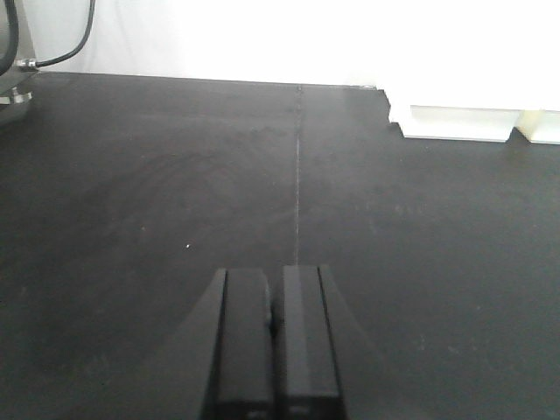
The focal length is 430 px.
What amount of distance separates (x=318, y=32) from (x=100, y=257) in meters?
0.52

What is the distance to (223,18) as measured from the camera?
70.9 centimetres

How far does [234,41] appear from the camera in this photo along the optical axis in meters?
0.73

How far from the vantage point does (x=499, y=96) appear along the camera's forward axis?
0.52 meters

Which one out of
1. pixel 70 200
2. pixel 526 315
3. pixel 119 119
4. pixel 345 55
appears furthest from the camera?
pixel 345 55

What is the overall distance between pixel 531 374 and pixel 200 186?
32.0 cm

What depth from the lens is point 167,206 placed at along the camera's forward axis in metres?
0.42

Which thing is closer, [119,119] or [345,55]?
[119,119]

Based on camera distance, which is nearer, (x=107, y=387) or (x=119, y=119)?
(x=107, y=387)

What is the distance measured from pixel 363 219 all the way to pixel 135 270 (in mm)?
210

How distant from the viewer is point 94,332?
291 millimetres

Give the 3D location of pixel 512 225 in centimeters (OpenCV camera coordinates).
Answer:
(22.7, 3.4, 40.9)

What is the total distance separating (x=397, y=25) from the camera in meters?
0.68

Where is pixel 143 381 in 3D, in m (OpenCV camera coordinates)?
(-0.021, 0.031, 0.071)

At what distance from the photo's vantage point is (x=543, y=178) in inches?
19.15

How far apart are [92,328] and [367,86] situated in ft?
1.94

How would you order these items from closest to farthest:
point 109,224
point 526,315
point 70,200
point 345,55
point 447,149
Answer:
point 526,315
point 109,224
point 70,200
point 447,149
point 345,55

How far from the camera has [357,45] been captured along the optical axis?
71.6 cm

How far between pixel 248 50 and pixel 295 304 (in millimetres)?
692

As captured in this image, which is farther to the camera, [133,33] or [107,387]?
[133,33]

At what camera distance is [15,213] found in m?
0.40

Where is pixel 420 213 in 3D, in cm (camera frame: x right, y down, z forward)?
(14.5, 2.3, 42.1)

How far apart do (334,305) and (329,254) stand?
274 mm
